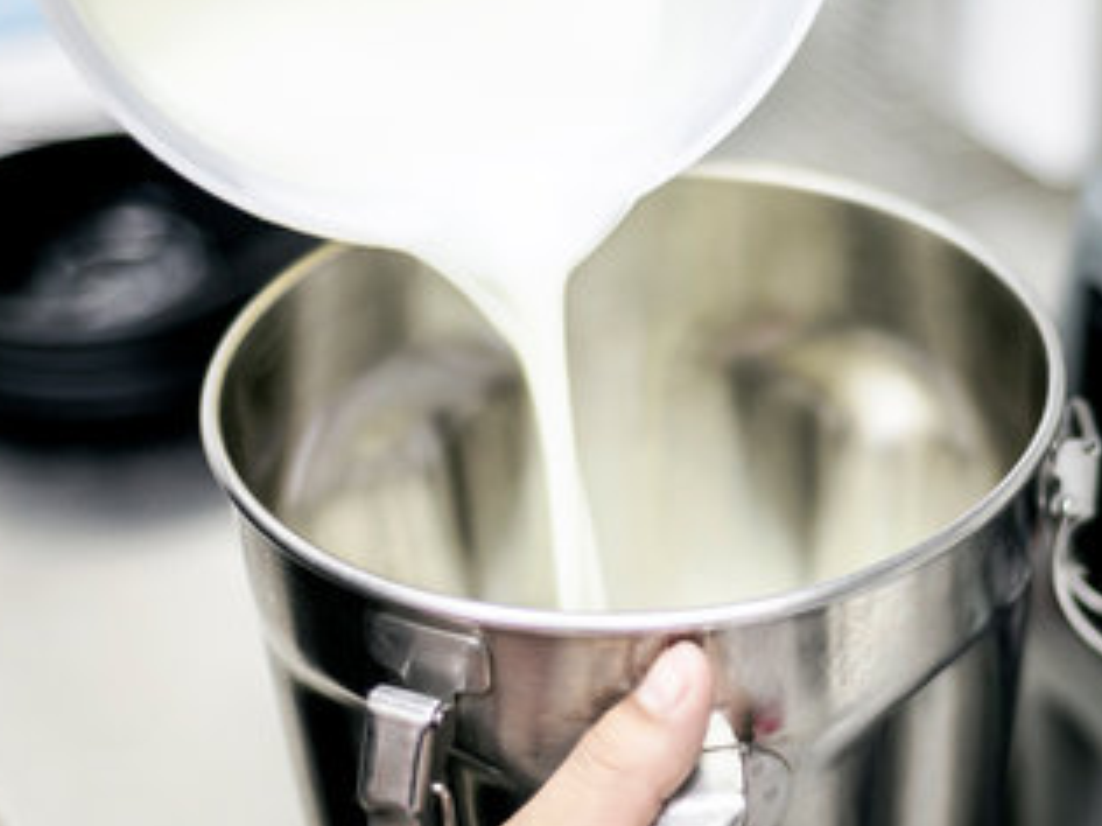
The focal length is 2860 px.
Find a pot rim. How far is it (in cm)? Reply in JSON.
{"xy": [648, 617], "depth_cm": 57.5}
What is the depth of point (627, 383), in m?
0.773
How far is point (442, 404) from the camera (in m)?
0.742
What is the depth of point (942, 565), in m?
0.594
